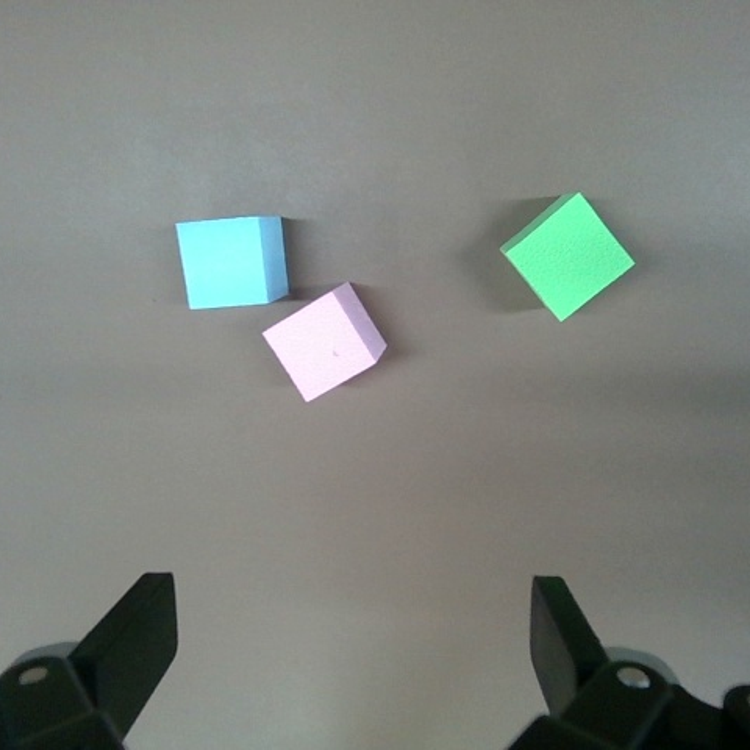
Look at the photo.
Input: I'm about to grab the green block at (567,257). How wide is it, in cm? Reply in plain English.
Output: Width-wise, the green block at (567,257) comes in at 5.9 centimeters.
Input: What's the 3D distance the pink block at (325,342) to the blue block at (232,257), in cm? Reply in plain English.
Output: The pink block at (325,342) and the blue block at (232,257) are 8.8 centimeters apart.
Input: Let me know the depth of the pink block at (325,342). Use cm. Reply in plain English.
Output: The camera sees the pink block at (325,342) at a depth of 43.1 centimeters.
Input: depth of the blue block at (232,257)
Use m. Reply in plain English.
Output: Relative to the camera, the blue block at (232,257) sits at a depth of 0.423 meters.
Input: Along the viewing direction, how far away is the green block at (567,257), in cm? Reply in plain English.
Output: The distance from the camera to the green block at (567,257) is 39.8 centimeters.
